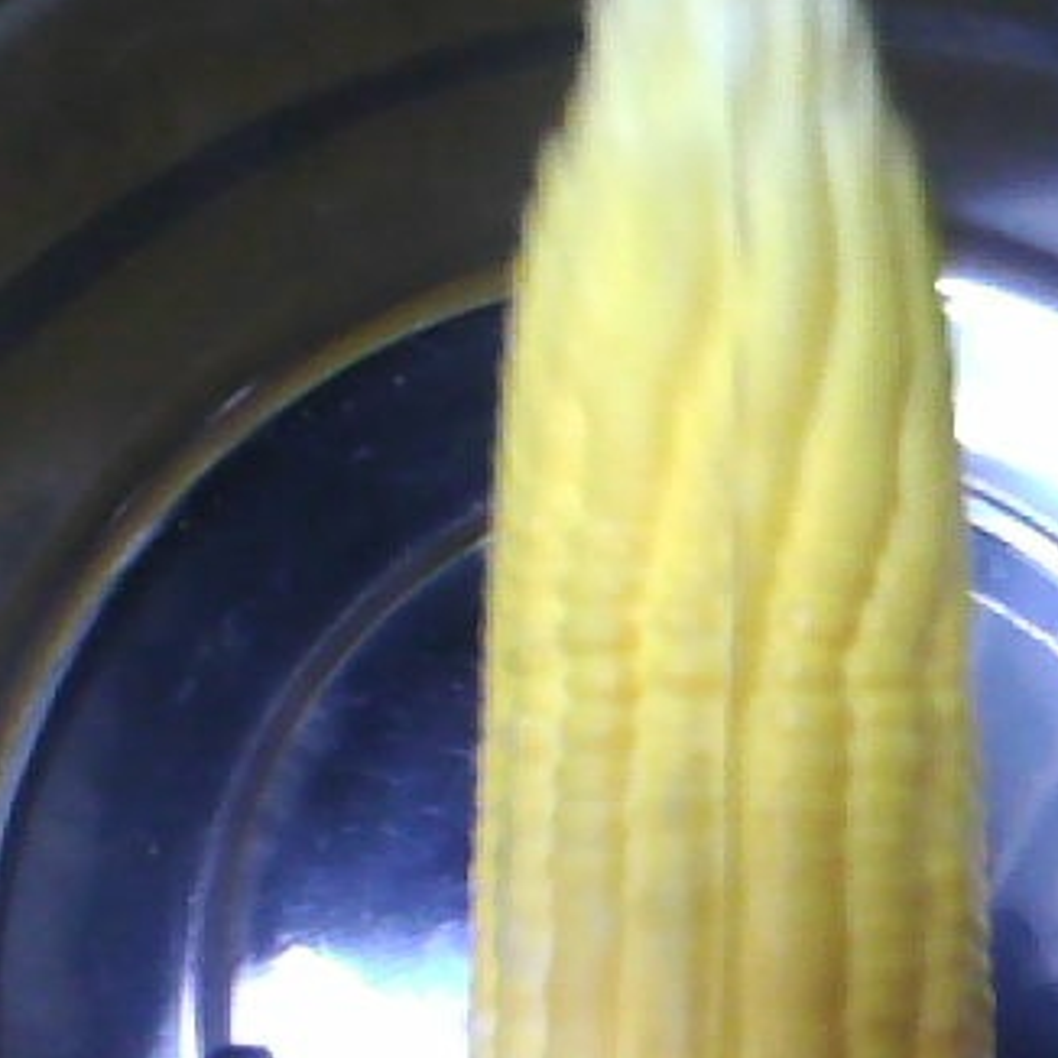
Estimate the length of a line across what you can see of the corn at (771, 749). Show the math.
True span ≈ 3.5 cm
Opposite edges: (481, 749), (971, 749)
Span in pixels = 971 - 481 = 490 px
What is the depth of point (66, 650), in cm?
18.3
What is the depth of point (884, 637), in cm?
11.0
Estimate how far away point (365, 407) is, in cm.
19.1
